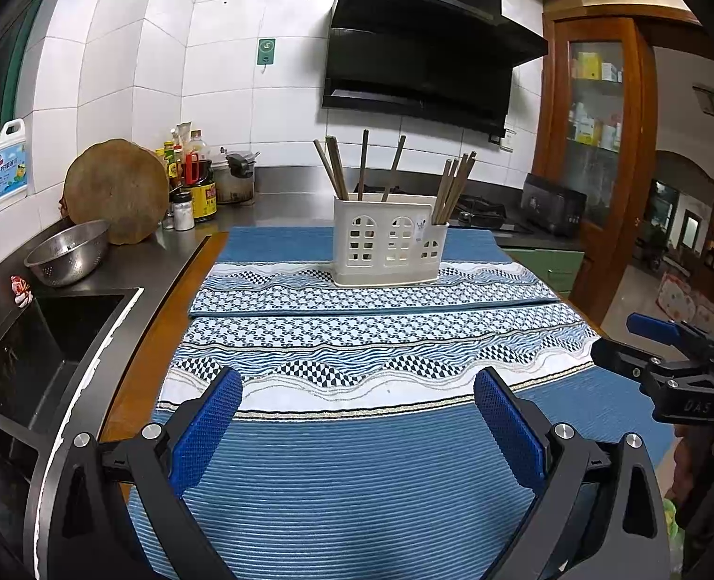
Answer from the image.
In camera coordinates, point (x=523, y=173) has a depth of 1.37 metres.
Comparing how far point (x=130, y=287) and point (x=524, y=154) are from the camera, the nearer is point (x=130, y=287).
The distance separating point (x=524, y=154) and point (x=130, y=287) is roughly 1.82 metres.
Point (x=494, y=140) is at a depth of 1.25 metres.
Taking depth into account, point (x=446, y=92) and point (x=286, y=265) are 1.10 metres apart.
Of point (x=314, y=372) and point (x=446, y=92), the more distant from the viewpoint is point (x=446, y=92).
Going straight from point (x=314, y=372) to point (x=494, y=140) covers 1.49 metres.
